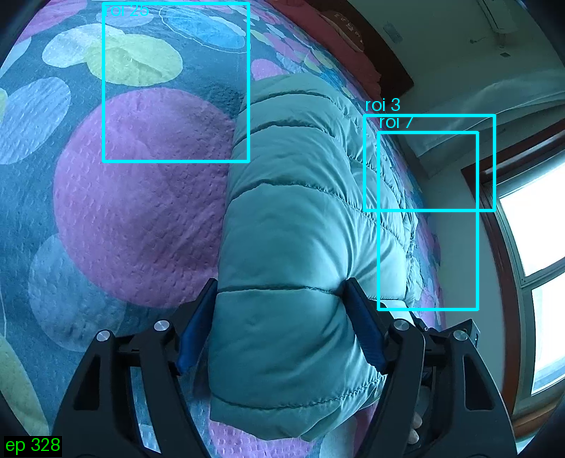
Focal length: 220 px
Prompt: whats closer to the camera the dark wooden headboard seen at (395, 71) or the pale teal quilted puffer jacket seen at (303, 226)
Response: The pale teal quilted puffer jacket.

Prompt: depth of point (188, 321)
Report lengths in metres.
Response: 0.076 metres.

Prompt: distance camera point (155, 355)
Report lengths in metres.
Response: 0.055 metres.

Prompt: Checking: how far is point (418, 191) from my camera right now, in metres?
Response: 0.834 metres.

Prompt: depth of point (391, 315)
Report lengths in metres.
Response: 0.080 metres.

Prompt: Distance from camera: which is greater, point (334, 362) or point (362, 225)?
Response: Point (362, 225).

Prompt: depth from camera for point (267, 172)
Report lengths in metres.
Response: 0.111 metres.

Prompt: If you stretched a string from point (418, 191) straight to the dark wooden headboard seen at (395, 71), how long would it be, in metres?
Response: 1.192 metres.

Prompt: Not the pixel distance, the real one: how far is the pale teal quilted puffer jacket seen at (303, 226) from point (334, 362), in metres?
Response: 0.063 metres.

